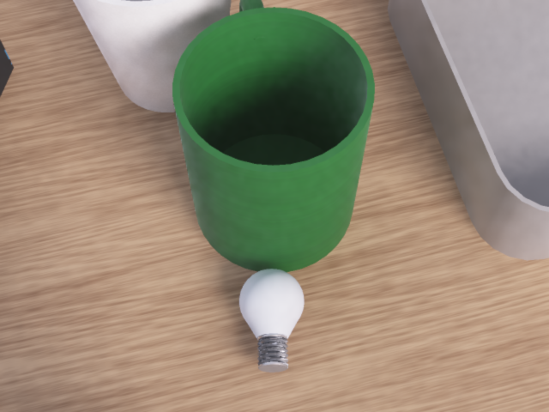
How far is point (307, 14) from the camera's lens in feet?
1.07

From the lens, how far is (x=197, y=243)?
38.6 centimetres

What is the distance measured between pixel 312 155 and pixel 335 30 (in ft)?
0.31

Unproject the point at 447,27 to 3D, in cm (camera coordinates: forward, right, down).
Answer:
(44.7, 10.0, -10.3)

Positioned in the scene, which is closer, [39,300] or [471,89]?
[39,300]

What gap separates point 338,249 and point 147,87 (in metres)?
0.13

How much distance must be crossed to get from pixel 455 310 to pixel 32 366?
201 millimetres

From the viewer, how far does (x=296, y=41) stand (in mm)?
343

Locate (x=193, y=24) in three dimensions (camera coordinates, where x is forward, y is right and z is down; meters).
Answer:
(0.355, -0.037, -0.083)

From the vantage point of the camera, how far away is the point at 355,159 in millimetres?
318

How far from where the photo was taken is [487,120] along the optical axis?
41.7 centimetres

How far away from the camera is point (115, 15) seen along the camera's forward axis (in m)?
0.34

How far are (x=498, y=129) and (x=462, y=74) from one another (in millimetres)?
40

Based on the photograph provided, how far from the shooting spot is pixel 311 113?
1.266ft

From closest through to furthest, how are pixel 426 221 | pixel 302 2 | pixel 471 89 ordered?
1. pixel 426 221
2. pixel 471 89
3. pixel 302 2

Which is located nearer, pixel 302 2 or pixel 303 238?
pixel 303 238

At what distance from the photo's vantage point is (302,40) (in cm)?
34.1

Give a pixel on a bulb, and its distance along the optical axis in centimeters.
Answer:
(272, 314), 34.2 centimeters
